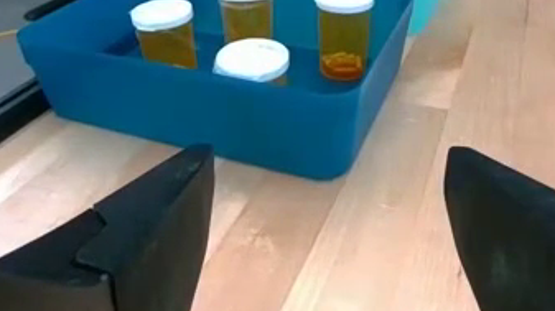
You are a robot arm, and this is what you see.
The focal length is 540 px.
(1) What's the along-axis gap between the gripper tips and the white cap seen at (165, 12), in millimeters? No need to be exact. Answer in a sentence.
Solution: The approach depth from the fingertips to the white cap seen at (165, 12) is about 292 mm.
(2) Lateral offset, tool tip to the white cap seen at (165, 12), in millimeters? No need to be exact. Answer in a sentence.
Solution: The lateral move that lines the hand up with the white cap seen at (165, 12) is 99 mm left.
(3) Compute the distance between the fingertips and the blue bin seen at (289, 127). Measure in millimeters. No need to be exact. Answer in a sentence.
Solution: Measured at the fingertips, my distance to the blue bin seen at (289, 127) is 201 mm.
